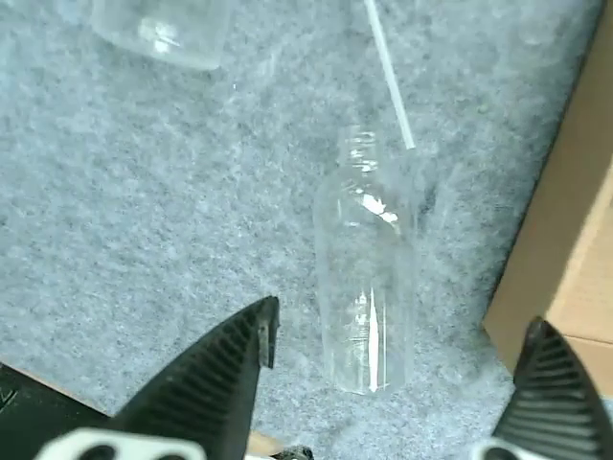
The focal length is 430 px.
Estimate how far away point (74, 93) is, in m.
0.174
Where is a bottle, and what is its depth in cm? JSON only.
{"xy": [362, 227], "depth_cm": 19.4}
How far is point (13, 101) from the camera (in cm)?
17.6
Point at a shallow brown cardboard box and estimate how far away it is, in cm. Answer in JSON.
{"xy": [558, 272], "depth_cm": 15.6}
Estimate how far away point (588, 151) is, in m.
0.152
